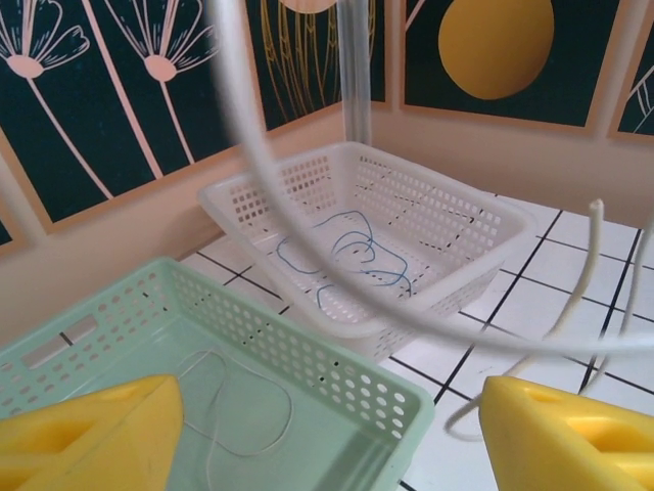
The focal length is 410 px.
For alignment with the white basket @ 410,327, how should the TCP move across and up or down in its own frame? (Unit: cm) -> Right: 8 cm, down: 16 cm
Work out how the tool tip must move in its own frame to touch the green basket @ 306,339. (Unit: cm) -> Left: 2 cm, down: 15 cm, forward: 20 cm
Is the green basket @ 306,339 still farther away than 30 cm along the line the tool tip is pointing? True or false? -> False
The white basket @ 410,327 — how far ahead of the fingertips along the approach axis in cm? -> 24 cm
